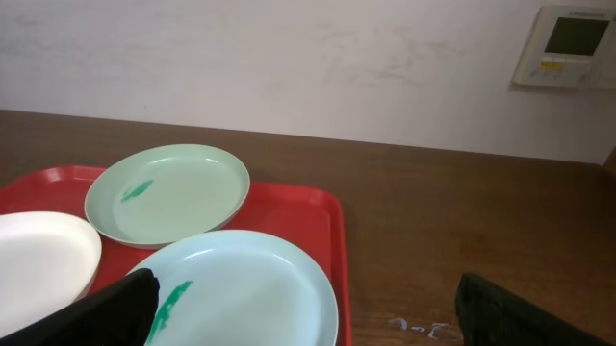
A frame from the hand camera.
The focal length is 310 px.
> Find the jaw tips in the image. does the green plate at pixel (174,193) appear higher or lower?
The green plate at pixel (174,193) is higher in the image.
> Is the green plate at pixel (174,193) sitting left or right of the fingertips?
The green plate at pixel (174,193)? left.
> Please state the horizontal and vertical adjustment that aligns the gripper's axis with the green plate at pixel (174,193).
The in-plane displacement from the gripper axis to the green plate at pixel (174,193) amounts to 17.0 centimetres to the left and 12.0 centimetres down.
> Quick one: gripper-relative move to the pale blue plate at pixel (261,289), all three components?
4.1 centimetres to the left, 14.7 centimetres down and 14.4 centimetres forward.
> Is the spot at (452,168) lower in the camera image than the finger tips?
No.
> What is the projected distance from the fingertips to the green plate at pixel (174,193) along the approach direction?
27.9 centimetres more.
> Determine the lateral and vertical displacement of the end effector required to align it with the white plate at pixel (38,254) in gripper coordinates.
Move 26.5 centimetres to the left and 13.1 centimetres down.
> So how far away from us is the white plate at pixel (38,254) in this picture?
Depth: 30.7 centimetres.
